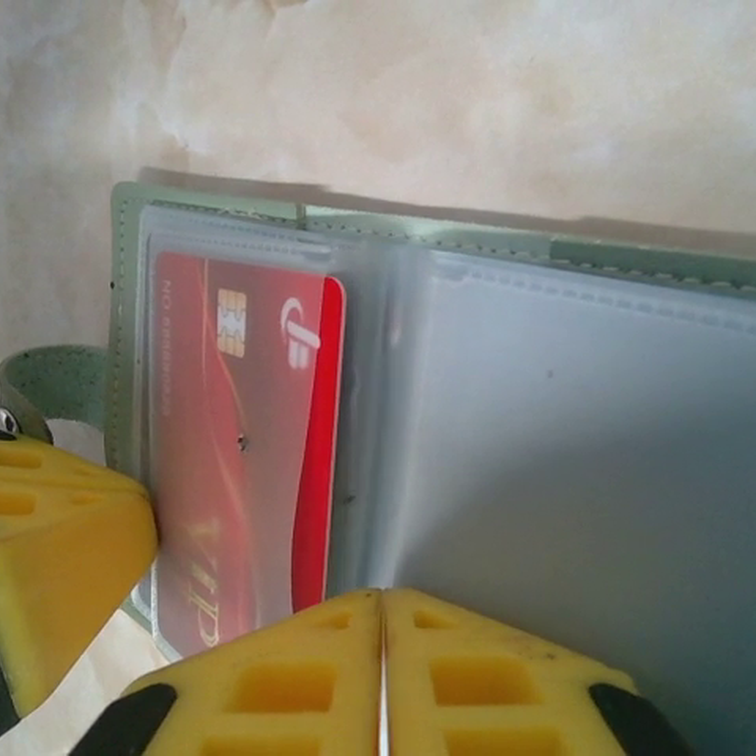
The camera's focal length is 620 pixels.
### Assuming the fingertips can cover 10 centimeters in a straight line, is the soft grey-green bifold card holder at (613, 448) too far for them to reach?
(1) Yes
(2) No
(2)

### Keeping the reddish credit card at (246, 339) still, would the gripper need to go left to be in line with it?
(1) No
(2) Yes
(2)

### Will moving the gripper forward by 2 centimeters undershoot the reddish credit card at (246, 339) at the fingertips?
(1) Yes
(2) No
(1)

